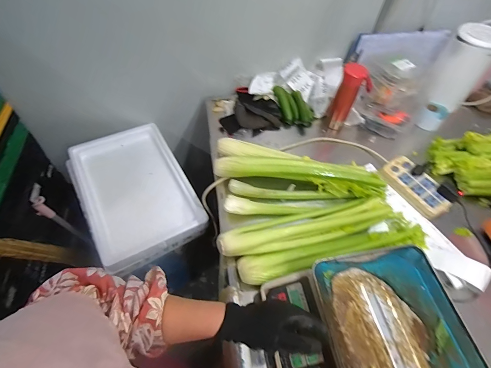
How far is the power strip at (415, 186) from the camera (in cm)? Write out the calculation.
Opposite edges: (389, 161), (445, 212)
Real span: about 20.9 cm
Span in pixels = sqrt((445 - 389)^2 + (212 - 161)^2) = 76 px
Focal length: about 280 px
Depth = focal length * real span / span in pixels = 280 * 20.9 / 76 = 77.0 cm
